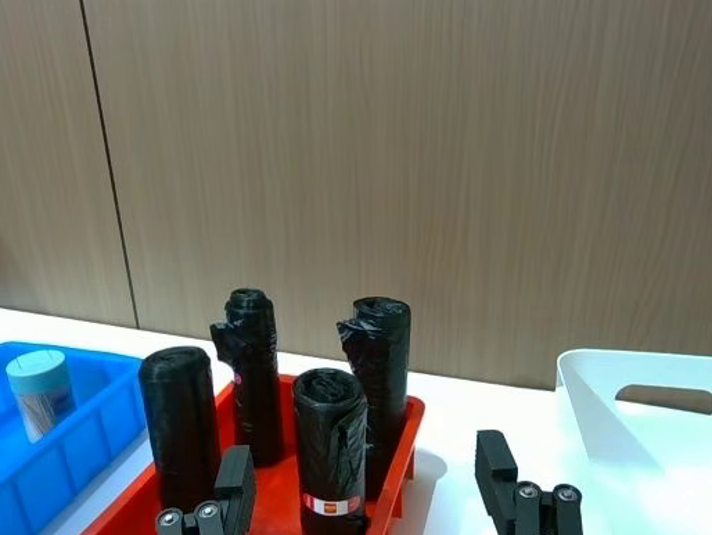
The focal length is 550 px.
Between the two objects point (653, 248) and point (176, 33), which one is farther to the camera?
point (176, 33)

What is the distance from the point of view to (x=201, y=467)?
0.357 meters

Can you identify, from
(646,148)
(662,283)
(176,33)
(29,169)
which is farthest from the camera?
(29,169)

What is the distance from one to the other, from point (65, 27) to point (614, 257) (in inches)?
26.09

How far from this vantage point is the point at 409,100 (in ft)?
1.811

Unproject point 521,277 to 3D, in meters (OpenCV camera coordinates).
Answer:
(0.174, 0.011, 0.574)

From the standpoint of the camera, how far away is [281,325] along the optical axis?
0.687 metres

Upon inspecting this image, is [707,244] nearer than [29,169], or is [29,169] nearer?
[707,244]

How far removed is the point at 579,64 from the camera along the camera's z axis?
19.47 inches

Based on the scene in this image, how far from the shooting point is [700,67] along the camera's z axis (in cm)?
46.7

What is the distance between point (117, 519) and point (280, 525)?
5.06 inches

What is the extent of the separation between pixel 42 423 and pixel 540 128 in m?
0.546

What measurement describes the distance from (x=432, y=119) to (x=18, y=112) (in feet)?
1.758

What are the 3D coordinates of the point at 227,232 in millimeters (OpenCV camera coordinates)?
(-156, -43, 667)

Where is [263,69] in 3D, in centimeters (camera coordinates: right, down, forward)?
(-9.9, -21.1, 58.8)

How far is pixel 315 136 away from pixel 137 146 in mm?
234

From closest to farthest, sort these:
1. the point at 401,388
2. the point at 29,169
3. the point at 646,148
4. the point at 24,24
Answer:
the point at 401,388 → the point at 646,148 → the point at 24,24 → the point at 29,169

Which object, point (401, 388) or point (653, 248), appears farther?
point (653, 248)

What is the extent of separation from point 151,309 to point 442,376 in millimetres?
402

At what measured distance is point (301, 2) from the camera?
1.814 ft

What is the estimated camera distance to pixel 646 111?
490mm

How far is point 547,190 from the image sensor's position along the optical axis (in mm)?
539

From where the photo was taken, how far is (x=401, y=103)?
55.5 centimetres
